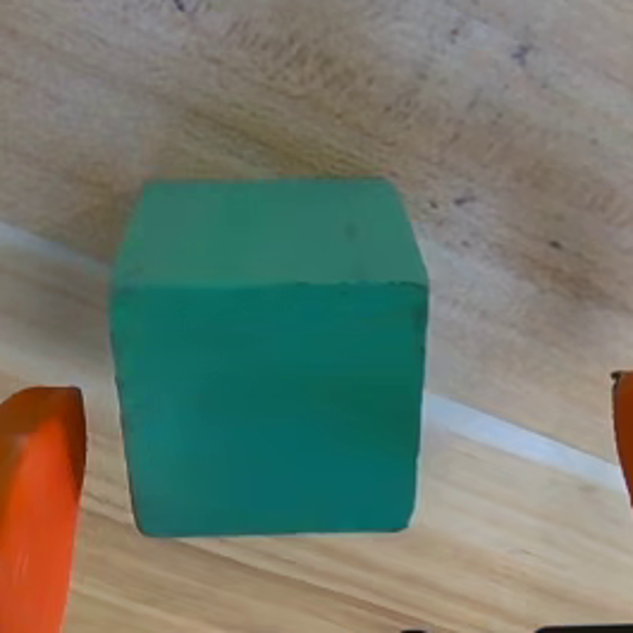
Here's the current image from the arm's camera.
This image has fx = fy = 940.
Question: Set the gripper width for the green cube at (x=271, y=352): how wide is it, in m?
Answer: ~0.040 m.

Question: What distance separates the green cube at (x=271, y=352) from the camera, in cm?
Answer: ~12.1 cm.

